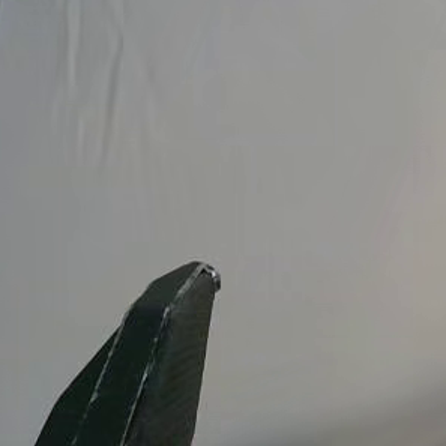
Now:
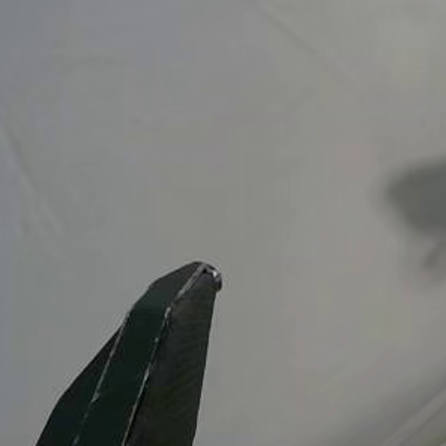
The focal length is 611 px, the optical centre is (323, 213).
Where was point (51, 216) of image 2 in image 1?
[170, 136]
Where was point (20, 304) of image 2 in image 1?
[128, 213]
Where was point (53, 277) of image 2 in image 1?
[162, 193]
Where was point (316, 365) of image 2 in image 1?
[405, 326]
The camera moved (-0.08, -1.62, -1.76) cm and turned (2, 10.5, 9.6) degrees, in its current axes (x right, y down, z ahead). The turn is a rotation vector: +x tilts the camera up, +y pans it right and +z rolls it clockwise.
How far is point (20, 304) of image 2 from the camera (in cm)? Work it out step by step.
Same point in image 1: (128, 213)
Lens distortion: small
With the camera's turn undone = (128, 213) rotated by (-2, -10.5, -9.6) degrees = (0, 280)
Parallax in y = 280 − 304 = -24 px
Pixels from centre = 280 − 213 = 67 px
Depth = (focal length × move down − pixels from centre × move ahead) / parallax = (611 × (-1.62) − 67 × (-1.76)) / (-24) = (-989.82 − (-117.92)) / (-24) = -871.9 / (-24) = 36.3 cm
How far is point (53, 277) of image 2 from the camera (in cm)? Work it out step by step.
Same point in image 1: (162, 193)
Lens distortion: small
With the camera's turn undone = (162, 193) rotated by (-2, -10.5, -9.6) degrees = (36, 252)
Parallax in y = 252 − 277 = -25 px
Pixels from centre = 252 − 213 = 39 px
Depth = (focal length × move down − pixels from centre × move ahead) / parallax = (611 × (-1.62) − 39 × (-1.76)) / (-25) = (-989.82 − (-68.64)) / (-25) = -921.18 / (-25) = 36.8 cm
